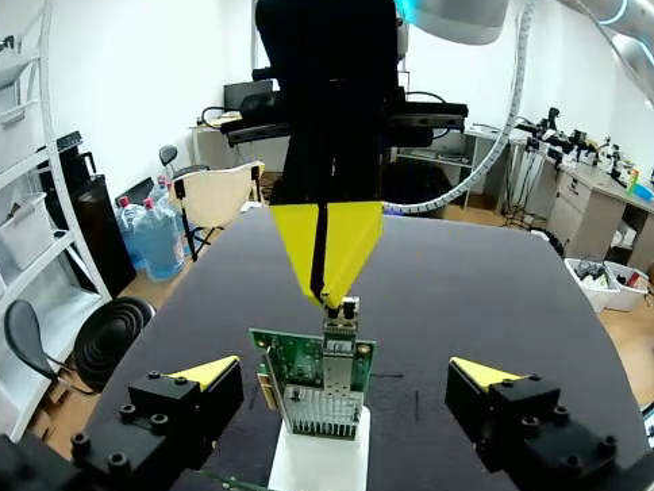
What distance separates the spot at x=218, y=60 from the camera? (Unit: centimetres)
250.4 centimetres
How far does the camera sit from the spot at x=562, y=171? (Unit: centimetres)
138.9 centimetres
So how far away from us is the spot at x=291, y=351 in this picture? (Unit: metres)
0.143 metres
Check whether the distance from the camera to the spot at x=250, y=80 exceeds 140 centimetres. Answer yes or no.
Yes
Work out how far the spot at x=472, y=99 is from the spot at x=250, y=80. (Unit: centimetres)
234.4 centimetres
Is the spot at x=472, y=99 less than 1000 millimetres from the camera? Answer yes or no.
No
